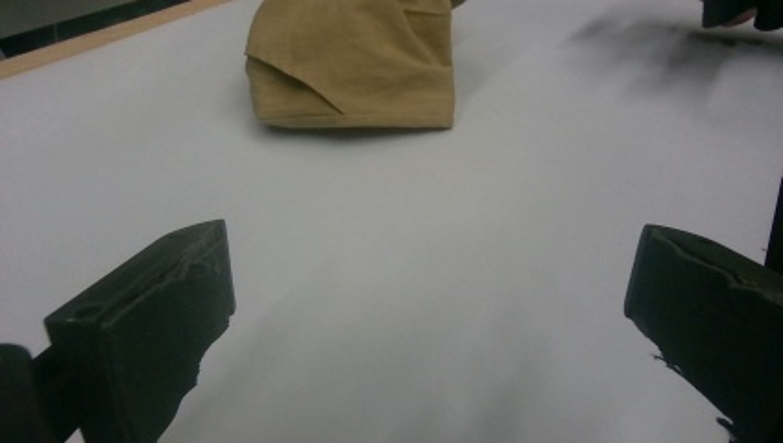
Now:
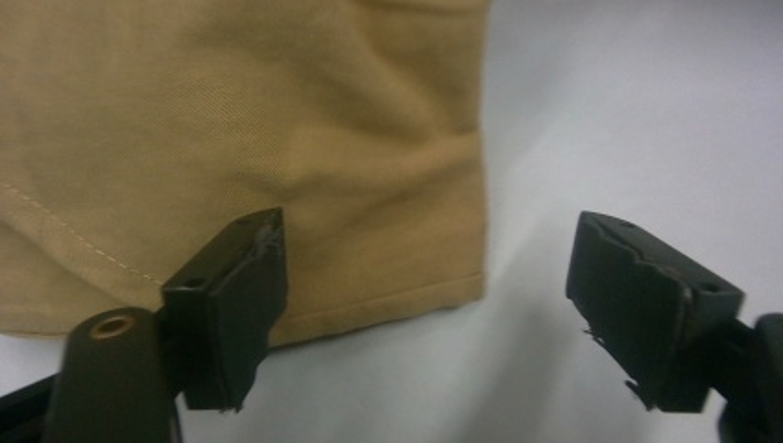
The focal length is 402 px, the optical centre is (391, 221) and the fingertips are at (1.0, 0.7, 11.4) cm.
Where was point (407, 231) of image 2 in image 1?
[424, 94]
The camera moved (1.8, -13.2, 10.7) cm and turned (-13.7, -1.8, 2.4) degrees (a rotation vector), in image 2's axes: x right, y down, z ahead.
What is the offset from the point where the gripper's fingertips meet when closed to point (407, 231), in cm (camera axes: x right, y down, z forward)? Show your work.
Match in image 1: (424, 94)
Lens distortion: small
Corrected for the turn = (424, 94) rotated by (13.7, 1.8, -2.4) degrees = (433, -25)
Shift in y = -25 - 231 = -256 px
Pixels from centre = -25 - 221 = -246 px
Depth = (focal length · move down - pixels from centre · move ahead) / shift = (402 · (-13.2) - (-246) · 10.7) / (-256) = (-5306.4 - (-2632.2)) / (-256) = -2674.2 / (-256) = 10.4 cm
Right of the camera = (x - centre x) · depth / focal length = (407 - 391) · 10.4 / 402 = 0.4 cm
Down from the camera = (y - centre y) · depth / focal length = (231 - 221) · 10.4 / 402 = 0.3 cm
Offset = (right, down, depth) - fingertips = (0.4, 0.3, 10.4) - (1.0, 0.7, 11.4) = (-0.6, -0.4, -1.0) cm
Between the fingers? yes
